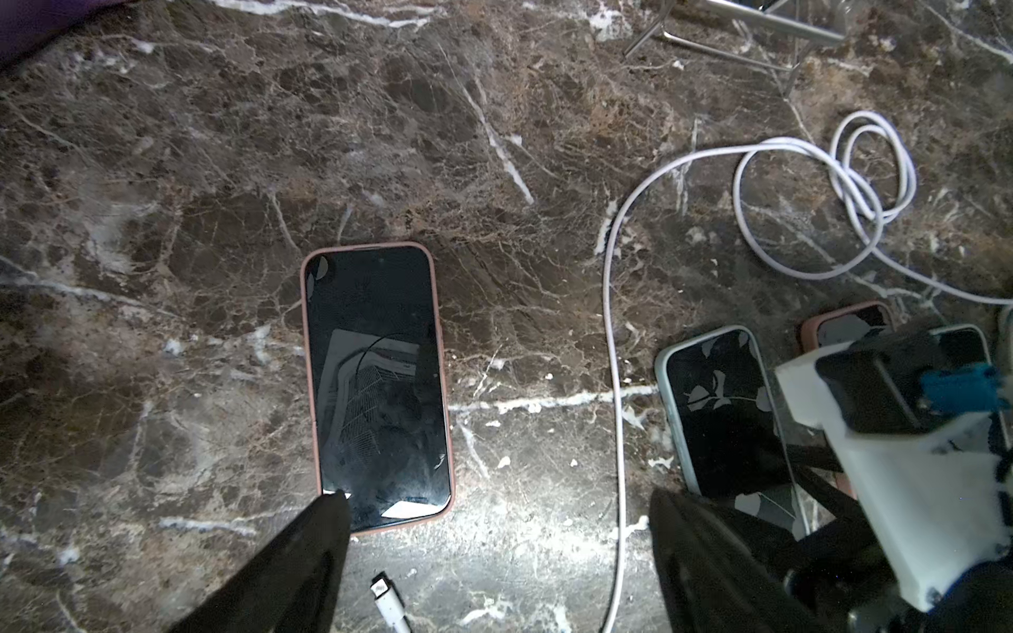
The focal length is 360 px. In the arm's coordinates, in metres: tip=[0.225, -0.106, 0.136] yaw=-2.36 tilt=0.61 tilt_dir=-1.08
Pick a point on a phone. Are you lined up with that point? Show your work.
Phone: at (371, 315)
Spot straight below the gripper: (458, 420)
Gap right in the picture ≈ -0.051 m
Gap up in the picture ≈ 0.058 m
Picture right, in the arm's axes = (cos(yaw), sin(yaw)) = (cos(-2.36), sin(-2.36)) = (-0.710, -0.704)
Picture up, in the arm's axes = (-sin(yaw), cos(yaw)) = (0.704, -0.710)
Move = gap right × picture right + gap up × picture up = -0.051 × (-0.710, -0.704) + 0.058 × (0.704, -0.710) = (0.077, -0.005) m
New position = tip + move = (0.225, -0.106) + (0.077, -0.005) = (0.302, -0.111) m
Length of the move = √(0.077² + (-0.005)²) = 0.077 m
Lined up (within 0.02 m)? 0.077 ≥ 0.02, so no
